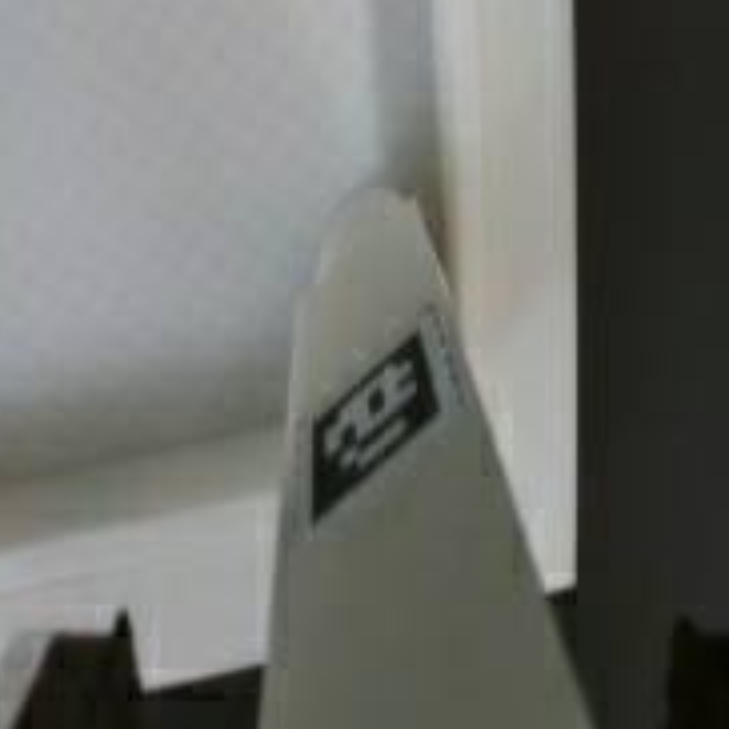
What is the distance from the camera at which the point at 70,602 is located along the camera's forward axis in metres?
0.16

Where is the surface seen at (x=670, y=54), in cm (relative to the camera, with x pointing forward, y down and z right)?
(17.1, -4.7, 8.2)

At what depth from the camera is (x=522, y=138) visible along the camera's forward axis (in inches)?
5.69

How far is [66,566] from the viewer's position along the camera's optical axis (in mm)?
158

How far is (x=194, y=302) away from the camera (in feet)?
0.57

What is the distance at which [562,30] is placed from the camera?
14.0 centimetres

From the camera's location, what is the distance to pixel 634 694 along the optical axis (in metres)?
0.21

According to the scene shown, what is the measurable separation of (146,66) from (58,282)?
0.136 feet

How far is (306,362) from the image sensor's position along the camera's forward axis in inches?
4.83

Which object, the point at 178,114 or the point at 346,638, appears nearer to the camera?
the point at 346,638

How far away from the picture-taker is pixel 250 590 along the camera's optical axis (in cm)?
16.1

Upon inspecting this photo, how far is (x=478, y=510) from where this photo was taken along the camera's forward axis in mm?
69

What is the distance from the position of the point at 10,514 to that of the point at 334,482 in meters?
0.12

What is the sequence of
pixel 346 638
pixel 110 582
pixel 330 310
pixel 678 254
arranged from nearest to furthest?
pixel 346 638 → pixel 330 310 → pixel 110 582 → pixel 678 254

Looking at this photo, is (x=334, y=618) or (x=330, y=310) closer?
(x=334, y=618)

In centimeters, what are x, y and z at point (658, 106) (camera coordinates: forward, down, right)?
(17.3, -4.0, 8.0)

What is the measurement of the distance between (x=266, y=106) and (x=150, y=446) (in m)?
0.06

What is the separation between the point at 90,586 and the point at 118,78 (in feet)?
0.24

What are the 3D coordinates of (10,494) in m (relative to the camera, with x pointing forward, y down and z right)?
(0.176, 0.020, -0.099)

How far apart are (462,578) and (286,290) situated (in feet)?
0.39

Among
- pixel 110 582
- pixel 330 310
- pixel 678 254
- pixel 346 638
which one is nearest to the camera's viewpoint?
pixel 346 638

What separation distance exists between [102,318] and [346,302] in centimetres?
8.1
